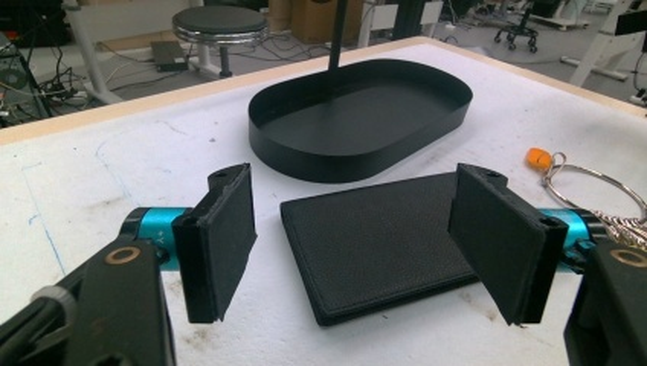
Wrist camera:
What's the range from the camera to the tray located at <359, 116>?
Somewhere near 39.2cm.
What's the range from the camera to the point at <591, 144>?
Somewhere near 39.2cm.
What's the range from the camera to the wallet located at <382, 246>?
Somewhere near 22.5cm.
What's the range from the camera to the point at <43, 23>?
Somewhere near 198.2cm.
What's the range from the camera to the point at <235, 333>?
Somewhere near 18.2cm.
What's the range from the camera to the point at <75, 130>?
Somewhere near 32.0cm.
